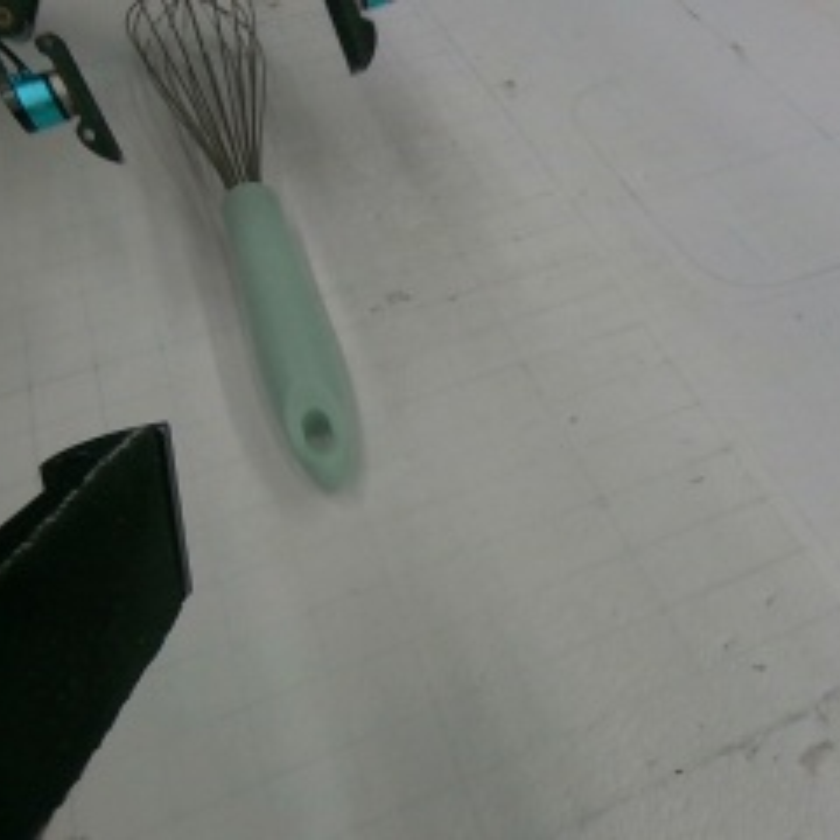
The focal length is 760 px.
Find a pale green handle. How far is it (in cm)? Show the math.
Location: (299, 358)
Edges: (258, 347), (331, 322)
Span in the image = sqrt((331 - 258)^2 + (347 - 322)^2) = 77 px
Real span: about 2.7 cm
Distance = focal length * real span / span in the image = 760 * 2.7 / 77 = 26.6 cm
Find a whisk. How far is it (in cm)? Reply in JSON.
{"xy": [190, 36], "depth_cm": 39.7}
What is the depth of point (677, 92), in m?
0.361
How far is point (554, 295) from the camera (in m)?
0.289
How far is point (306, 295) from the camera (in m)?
0.272
